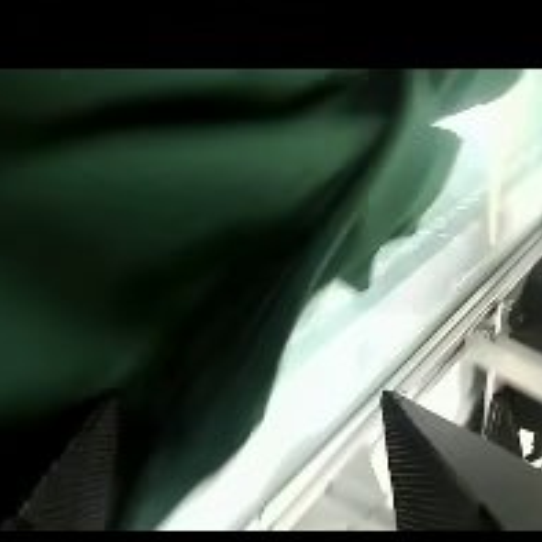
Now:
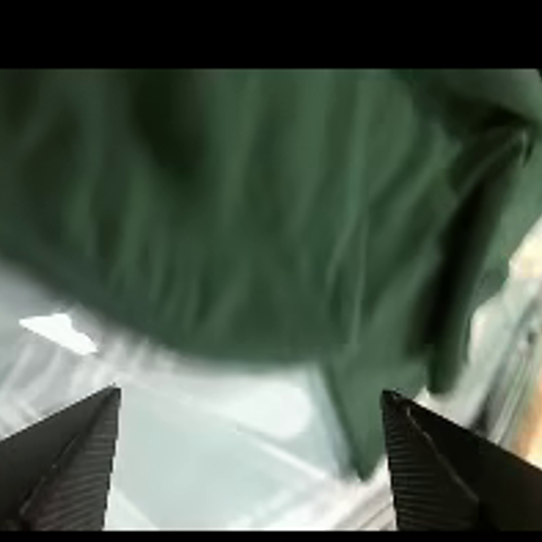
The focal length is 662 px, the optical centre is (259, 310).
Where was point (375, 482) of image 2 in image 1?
[433, 301]
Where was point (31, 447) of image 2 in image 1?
on the gripper
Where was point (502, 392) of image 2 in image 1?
out of view
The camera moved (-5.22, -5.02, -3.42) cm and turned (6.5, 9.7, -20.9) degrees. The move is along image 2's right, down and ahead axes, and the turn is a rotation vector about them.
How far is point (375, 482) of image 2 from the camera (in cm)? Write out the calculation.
Match in image 1: (433, 301)
Lens distortion: small
Without the rotation = (433, 301) rotated by (-6.5, -9.7, 20.9) degrees = (299, 416)
Shift in x = 299 - 375 = -76 px
Pixels from centre = 299 - 259 = 40 px
Depth = (focal length * move right - pixels from centre * move ahead) / shift = (662 * (-5.22) - 40 * (-3.42)) / (-76) = (-3455.64 - (-136.8)) / (-76) = -3318.84 / (-76) = 43.7 cm
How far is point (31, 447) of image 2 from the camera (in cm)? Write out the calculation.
Match in image 1: it moves with the camera, so can't triangulate
Estimated depth: about 9.0 cm
